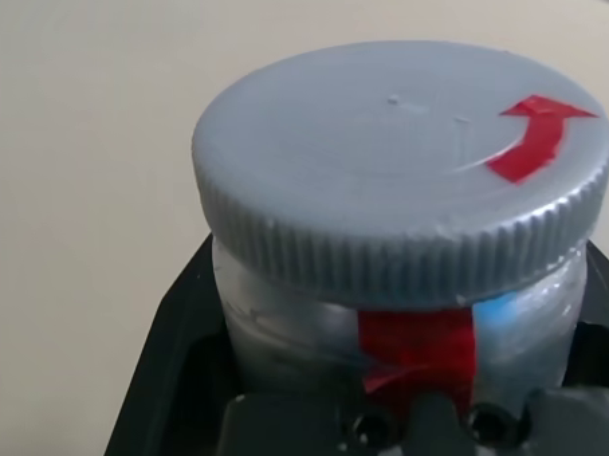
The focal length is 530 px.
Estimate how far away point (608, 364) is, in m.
0.080
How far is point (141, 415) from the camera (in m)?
0.069
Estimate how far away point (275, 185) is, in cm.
6.6
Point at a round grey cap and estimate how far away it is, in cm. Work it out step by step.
Position in the image: (378, 175)
Edges: (196, 175), (606, 175)
Apparent size = 606 - 196 = 410 px
Actual size ≈ 5.4 cm
Depth = focal length × actual size / apparent size = 530 × 5.4 / 410 = 7.0 cm
